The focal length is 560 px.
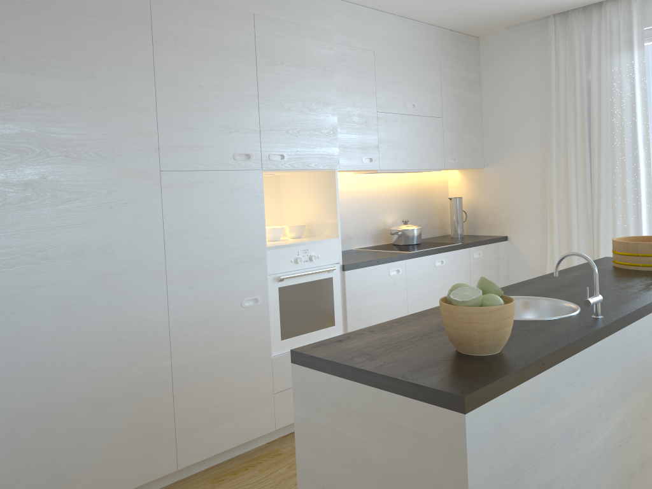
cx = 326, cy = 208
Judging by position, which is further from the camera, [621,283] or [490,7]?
[490,7]

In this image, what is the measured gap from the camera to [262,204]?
122 inches

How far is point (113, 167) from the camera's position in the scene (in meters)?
2.53

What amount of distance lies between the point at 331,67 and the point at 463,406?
2593 mm

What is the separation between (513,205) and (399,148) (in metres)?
1.30

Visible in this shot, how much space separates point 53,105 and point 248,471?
2.00 meters

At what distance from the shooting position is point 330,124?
3.45 meters

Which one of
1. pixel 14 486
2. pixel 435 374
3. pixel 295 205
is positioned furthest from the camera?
pixel 295 205

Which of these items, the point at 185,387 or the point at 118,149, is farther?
the point at 185,387

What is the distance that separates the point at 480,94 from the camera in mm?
4984

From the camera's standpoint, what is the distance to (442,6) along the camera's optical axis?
159 inches

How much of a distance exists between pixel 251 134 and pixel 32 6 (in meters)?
1.17

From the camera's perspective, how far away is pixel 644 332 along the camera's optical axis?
201 centimetres

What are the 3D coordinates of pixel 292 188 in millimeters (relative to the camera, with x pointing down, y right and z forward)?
(-137, -227, 3819)

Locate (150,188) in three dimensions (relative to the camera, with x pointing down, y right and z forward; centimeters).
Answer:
(-9, -82, 265)

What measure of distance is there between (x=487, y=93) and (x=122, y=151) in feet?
11.2

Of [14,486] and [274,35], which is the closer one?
[14,486]

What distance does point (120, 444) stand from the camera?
8.33 feet

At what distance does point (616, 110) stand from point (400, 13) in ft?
5.67

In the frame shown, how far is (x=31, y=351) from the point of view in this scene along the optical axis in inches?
90.2

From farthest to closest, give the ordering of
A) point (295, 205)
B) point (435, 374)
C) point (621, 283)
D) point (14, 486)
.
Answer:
point (295, 205), point (621, 283), point (14, 486), point (435, 374)

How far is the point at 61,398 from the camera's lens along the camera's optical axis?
7.77 feet

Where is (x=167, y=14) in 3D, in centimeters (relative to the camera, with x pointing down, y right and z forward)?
(-94, -77, 272)
